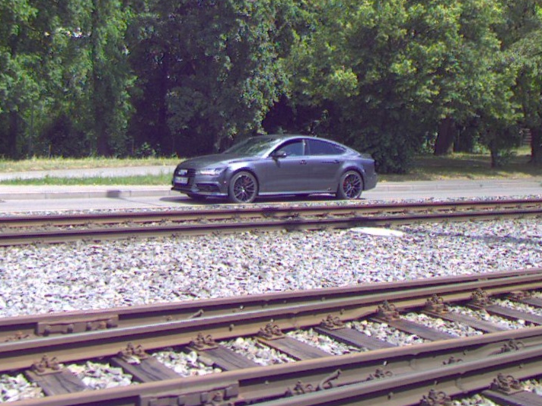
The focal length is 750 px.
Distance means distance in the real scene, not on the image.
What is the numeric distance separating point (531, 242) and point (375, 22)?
13.7 meters

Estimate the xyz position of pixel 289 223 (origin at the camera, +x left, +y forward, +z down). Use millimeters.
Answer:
(-238, 11453, 275)

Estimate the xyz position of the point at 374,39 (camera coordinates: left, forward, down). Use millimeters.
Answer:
(-3069, 23125, -4780)

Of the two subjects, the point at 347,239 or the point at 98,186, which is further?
the point at 98,186

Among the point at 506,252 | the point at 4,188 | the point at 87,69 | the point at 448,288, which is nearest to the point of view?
the point at 448,288

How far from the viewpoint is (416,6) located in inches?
889

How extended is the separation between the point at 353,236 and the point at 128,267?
3.83m

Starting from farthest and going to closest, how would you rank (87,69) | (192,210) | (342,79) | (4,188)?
(87,69) → (342,79) → (4,188) → (192,210)

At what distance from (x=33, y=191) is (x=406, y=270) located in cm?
942

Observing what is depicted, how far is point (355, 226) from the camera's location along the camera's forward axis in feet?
36.4

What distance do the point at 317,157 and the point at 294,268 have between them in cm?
857

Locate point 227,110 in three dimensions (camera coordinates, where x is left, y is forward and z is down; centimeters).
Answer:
(173, 2921, -349)

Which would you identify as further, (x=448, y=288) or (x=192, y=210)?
(x=192, y=210)

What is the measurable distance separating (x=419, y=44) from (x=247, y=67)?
8398mm

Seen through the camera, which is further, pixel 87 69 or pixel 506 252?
pixel 87 69

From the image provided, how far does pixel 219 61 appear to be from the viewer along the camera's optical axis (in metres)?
29.2

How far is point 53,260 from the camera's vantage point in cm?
769

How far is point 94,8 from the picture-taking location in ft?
94.8

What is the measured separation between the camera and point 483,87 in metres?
23.7

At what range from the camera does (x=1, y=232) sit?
8832mm

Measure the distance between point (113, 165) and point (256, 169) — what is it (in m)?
7.95

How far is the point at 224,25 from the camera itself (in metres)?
27.8

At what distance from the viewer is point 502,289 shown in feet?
24.9
